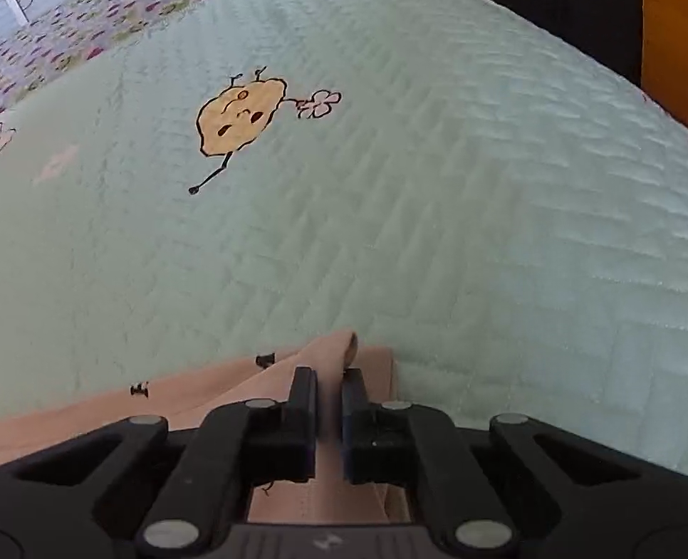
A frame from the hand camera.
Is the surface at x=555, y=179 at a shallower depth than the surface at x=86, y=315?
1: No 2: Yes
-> 2
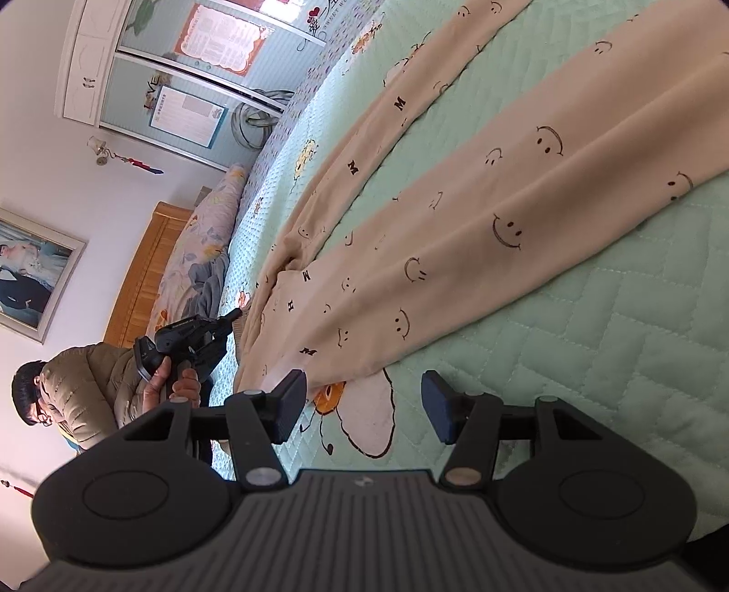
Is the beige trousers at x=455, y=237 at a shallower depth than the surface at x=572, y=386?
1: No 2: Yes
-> 1
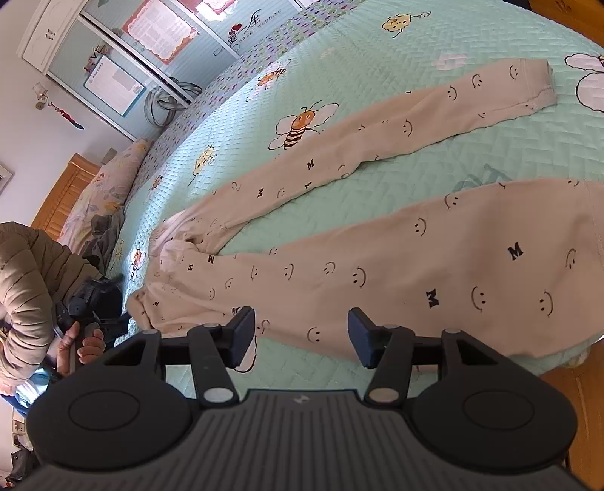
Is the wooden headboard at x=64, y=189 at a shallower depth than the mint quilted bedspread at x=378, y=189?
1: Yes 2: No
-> 2
